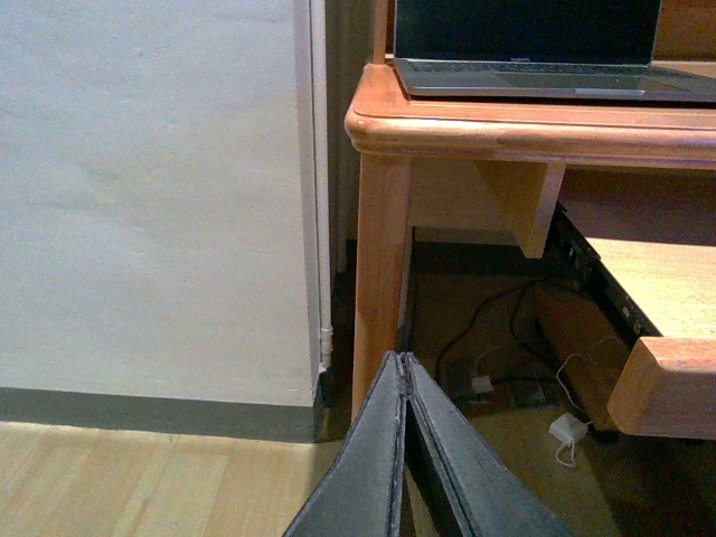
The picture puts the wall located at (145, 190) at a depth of 66.3 cm.
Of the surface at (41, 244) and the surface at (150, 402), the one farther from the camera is the surface at (150, 402).
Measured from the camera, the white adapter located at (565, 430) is 95.7 cm away.
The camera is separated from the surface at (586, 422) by 99.0 cm.
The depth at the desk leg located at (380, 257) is 36.9 cm.
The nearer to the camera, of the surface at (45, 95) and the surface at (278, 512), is the surface at (45, 95).
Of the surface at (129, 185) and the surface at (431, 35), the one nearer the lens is the surface at (431, 35).
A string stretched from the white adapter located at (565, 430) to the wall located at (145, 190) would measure 94.0 cm.
